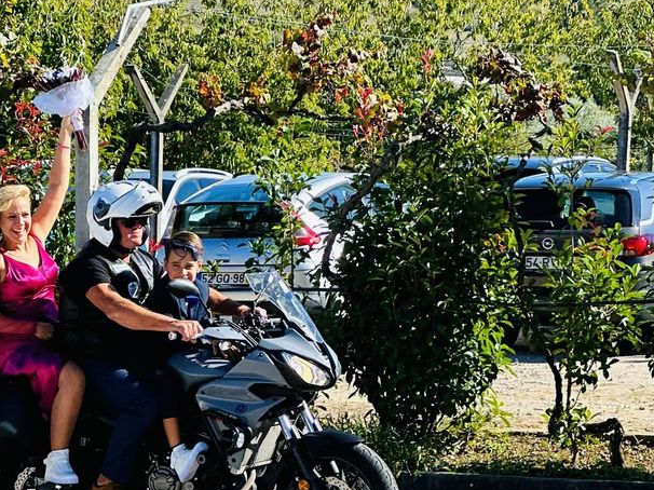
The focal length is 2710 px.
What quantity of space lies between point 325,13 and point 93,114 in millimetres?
1878

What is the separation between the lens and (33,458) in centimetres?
1316

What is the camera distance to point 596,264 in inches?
655

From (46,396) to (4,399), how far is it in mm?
226

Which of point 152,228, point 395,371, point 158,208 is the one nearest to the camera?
point 158,208

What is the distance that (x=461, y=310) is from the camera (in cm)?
1675

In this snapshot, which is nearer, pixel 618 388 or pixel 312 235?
pixel 312 235

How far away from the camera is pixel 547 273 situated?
16.6 m

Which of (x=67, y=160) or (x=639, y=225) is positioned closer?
(x=67, y=160)

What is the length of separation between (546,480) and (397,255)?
221 centimetres

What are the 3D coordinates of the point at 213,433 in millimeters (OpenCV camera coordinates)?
(-518, 858, 12320)

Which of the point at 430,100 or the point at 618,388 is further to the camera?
the point at 618,388

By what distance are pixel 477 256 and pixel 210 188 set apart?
1254cm

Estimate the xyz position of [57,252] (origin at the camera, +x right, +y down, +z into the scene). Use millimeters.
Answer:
(-2127, 55, 21375)

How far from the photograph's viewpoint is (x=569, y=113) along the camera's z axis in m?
16.5

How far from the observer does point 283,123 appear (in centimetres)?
2081

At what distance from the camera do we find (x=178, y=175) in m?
38.8

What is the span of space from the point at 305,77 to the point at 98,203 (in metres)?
6.71

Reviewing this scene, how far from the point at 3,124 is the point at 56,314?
963 centimetres

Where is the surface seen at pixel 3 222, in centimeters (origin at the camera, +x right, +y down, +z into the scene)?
(-162, -11, 1356)

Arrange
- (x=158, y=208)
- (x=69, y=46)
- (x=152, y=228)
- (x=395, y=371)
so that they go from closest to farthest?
(x=158, y=208) < (x=395, y=371) < (x=152, y=228) < (x=69, y=46)

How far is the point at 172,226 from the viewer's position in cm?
2850

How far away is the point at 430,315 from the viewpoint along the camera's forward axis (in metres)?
16.8
